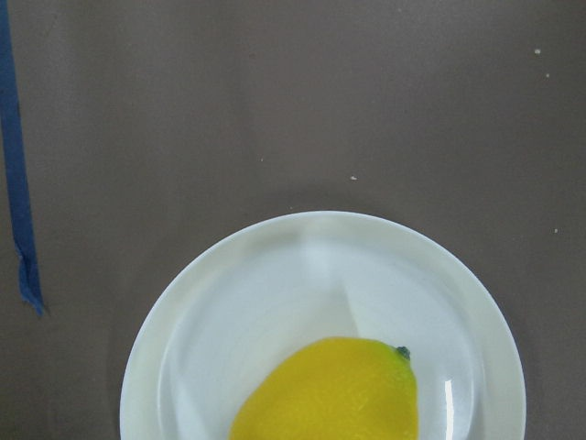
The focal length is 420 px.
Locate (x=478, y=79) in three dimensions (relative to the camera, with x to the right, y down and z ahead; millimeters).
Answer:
(93, -72, 214)

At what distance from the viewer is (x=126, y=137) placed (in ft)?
0.678

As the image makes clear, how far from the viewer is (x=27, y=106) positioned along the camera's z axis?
0.205 metres

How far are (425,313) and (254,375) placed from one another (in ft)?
0.288

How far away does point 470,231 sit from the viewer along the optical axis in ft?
0.701

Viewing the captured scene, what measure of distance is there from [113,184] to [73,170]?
20 millimetres

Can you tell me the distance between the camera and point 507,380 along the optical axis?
0.651 feet

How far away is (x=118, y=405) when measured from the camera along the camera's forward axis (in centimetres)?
20.7

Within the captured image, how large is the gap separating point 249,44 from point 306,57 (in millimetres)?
29

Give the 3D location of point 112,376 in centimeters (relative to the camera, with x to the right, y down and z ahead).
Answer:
(-8.8, 7.5, 20.7)

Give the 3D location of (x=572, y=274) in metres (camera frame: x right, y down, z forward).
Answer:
(0.142, 0.027, 0.215)

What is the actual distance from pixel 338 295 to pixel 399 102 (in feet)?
0.330

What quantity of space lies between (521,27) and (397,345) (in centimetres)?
17.2

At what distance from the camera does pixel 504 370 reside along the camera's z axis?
0.653 ft

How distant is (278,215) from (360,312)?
62 mm

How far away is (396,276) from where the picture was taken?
0.205m

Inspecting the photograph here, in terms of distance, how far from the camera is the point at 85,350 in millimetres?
206

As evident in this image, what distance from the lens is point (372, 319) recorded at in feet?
0.679
